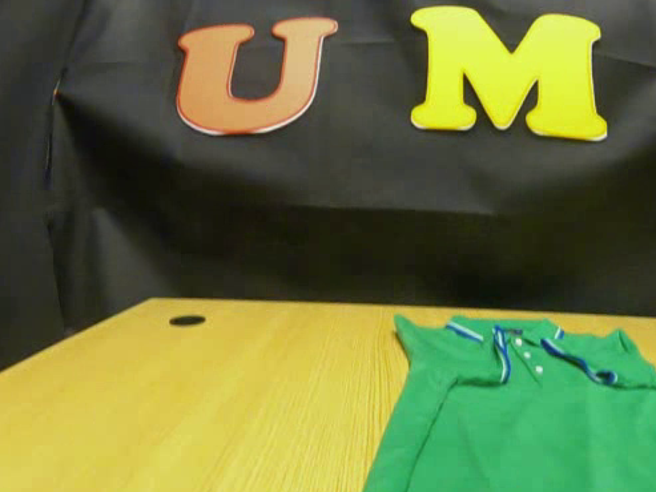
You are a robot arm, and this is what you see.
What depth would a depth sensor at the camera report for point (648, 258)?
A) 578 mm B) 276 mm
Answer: A) 578 mm
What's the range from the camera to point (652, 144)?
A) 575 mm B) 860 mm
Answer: A) 575 mm
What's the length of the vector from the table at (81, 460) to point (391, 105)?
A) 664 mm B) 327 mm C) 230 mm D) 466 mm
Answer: A) 664 mm
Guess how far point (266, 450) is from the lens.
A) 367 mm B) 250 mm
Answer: B) 250 mm
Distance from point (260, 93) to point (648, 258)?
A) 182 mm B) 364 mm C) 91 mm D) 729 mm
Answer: D) 729 mm
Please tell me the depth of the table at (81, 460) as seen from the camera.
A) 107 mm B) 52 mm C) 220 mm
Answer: C) 220 mm
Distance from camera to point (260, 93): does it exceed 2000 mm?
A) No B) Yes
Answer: A) No
